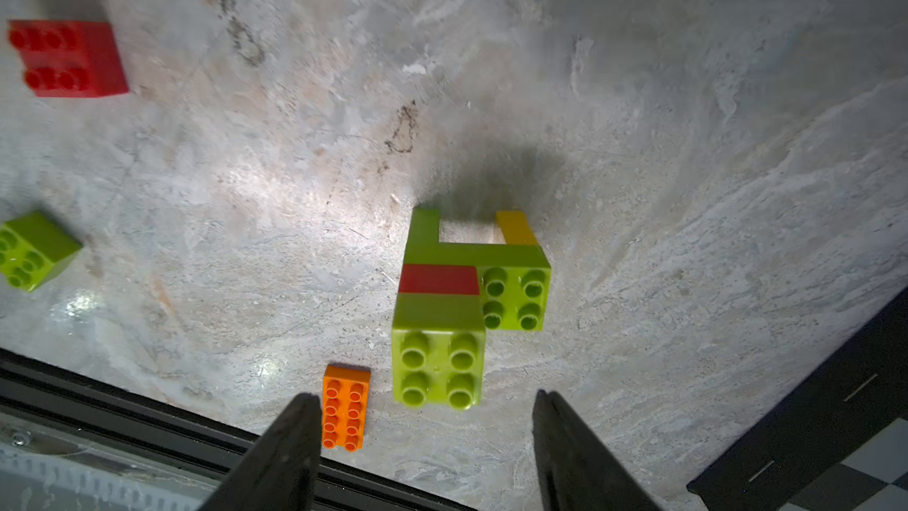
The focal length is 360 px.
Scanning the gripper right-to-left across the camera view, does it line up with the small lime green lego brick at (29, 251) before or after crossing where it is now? after
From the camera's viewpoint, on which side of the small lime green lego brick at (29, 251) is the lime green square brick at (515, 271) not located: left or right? left
